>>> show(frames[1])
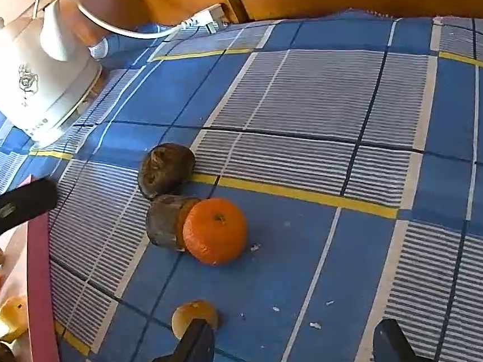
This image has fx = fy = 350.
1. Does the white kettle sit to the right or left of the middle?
left
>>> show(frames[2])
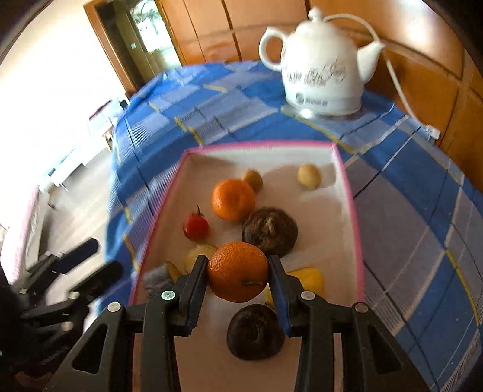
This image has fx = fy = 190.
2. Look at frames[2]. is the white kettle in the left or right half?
right
